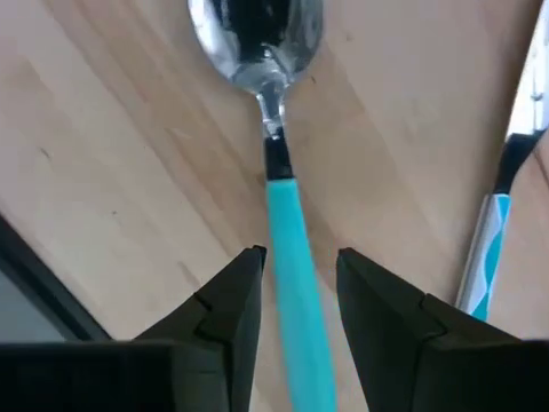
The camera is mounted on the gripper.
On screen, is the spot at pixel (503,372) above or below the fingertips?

below

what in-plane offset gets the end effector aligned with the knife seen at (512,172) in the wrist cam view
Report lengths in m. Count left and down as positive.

(-0.070, -0.023)

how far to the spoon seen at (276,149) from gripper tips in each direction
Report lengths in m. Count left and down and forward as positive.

(+0.009, -0.030, +0.026)

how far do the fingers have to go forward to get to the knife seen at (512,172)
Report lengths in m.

0.023

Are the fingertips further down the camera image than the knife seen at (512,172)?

yes

